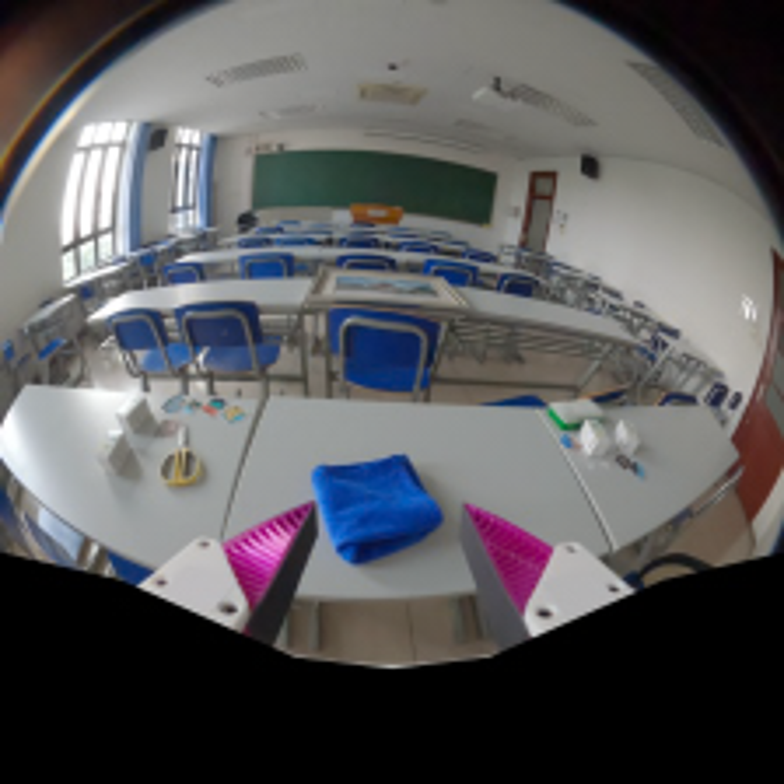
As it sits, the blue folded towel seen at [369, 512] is 4.7 centimeters tall.
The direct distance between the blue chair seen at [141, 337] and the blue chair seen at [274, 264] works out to 107.9 centimeters.
